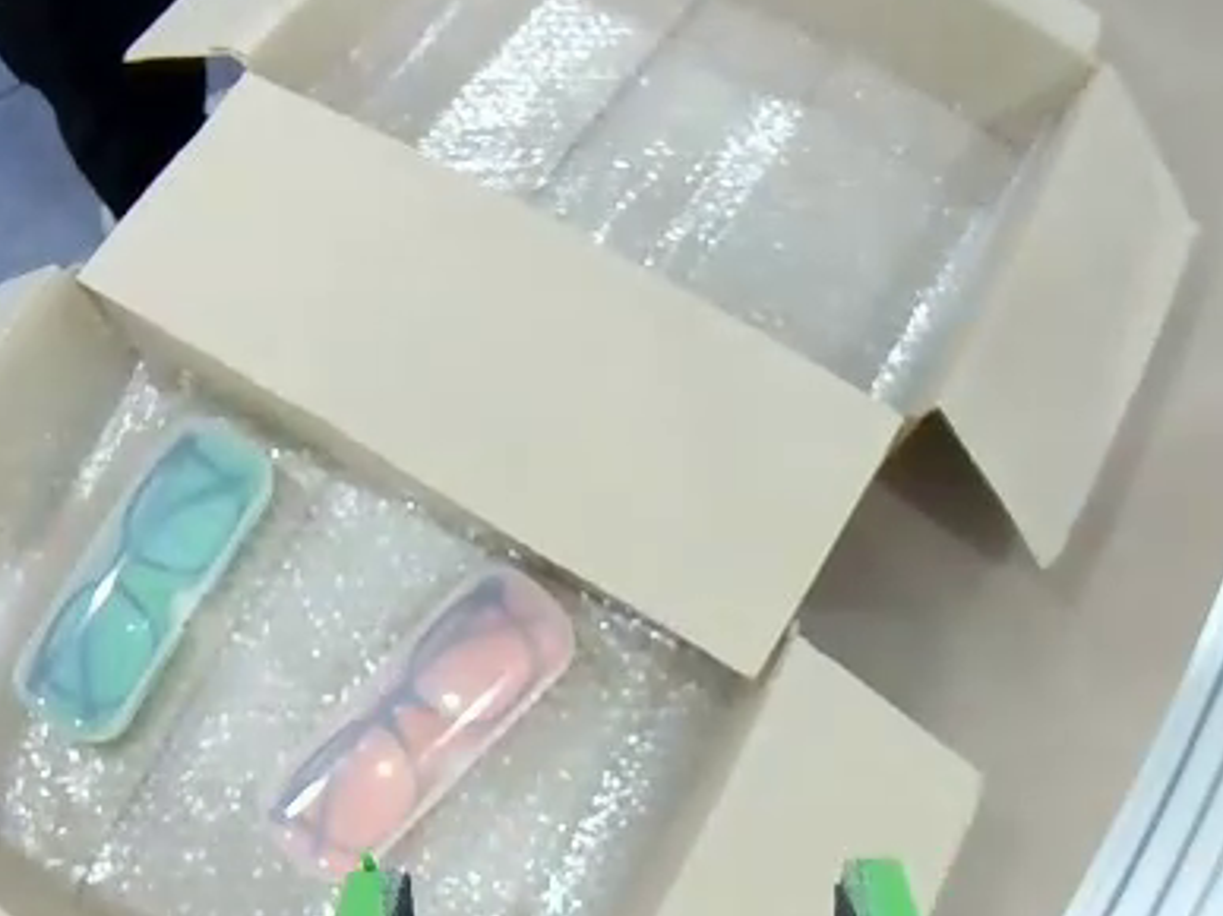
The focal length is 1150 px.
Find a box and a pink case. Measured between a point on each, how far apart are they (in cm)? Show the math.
Box: at (1034, 374), depth ≈ 46.6 cm
Pink case: at (494, 649), depth ≈ 53.3 cm
Offset across the image ≈ 26.7 cm
Depth offset = 53.3 − 46.6 = 6.7 cm
Straight-line distance = √(offset across the image² + depth offset²) = √(26.7² + 6.7²) = 27.5 cm
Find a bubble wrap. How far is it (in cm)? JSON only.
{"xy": [150, 822], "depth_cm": 51.0}
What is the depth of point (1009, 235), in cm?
51.3
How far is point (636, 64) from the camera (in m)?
0.596
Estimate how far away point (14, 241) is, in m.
1.516
